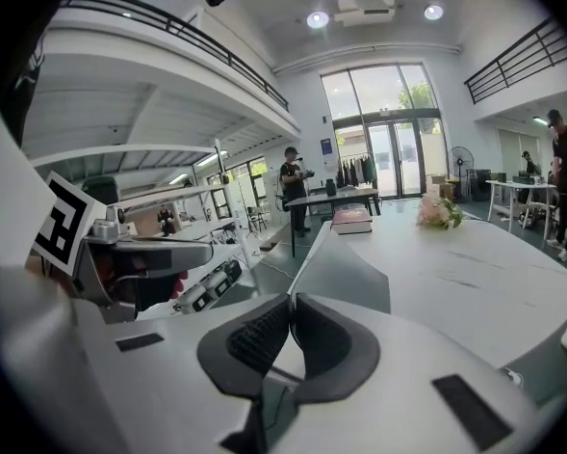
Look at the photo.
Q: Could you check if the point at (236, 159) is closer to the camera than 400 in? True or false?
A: true
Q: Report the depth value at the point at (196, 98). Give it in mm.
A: 1585 mm
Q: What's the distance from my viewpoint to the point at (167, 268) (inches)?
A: 4.8 in
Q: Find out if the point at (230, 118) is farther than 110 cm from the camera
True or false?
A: true
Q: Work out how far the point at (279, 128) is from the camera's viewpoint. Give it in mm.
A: 2985 mm
